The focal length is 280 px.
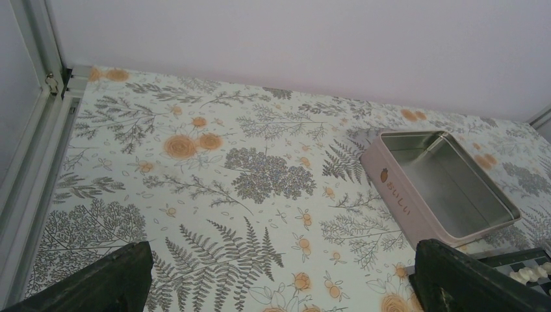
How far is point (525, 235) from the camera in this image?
1.575 feet

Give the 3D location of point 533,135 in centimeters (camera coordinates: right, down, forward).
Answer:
(71.6, -5.5, 77.7)

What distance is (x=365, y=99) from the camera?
1.972ft

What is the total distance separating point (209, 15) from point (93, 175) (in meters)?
0.27

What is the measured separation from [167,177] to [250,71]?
0.25 meters

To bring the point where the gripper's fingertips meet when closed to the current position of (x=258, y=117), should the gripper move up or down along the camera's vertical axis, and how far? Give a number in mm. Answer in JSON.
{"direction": "up", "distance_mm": 94}

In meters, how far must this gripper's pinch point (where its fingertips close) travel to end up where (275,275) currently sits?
0.22

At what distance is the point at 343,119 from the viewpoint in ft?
1.72

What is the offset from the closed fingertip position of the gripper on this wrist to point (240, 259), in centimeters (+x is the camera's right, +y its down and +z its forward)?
(-4.0, 7.5, 20.1)

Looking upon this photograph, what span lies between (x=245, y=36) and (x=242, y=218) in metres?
0.28

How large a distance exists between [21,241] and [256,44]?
383mm

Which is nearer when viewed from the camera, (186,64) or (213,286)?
(213,286)

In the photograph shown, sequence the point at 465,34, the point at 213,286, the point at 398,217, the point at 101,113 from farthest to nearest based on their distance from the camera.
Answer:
the point at 465,34 → the point at 398,217 → the point at 101,113 → the point at 213,286

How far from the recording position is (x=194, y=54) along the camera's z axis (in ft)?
1.46

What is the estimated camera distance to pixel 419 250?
3.64 inches

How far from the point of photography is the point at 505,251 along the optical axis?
1.436 feet

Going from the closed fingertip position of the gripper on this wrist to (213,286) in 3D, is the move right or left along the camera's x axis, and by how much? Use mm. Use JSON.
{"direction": "left", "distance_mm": 63}

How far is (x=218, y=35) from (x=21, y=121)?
28.3 cm

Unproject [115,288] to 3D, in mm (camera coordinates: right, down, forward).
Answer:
(-44, 36, 75)

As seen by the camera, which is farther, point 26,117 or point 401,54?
point 401,54

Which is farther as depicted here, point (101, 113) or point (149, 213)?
point (101, 113)

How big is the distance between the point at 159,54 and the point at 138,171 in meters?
0.21

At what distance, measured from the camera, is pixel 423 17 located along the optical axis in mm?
476

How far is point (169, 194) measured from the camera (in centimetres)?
31.7

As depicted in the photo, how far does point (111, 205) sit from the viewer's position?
0.29 m

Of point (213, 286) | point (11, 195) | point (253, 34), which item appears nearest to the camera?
point (213, 286)

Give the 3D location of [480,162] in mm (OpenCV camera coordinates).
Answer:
(431, 15, 589)
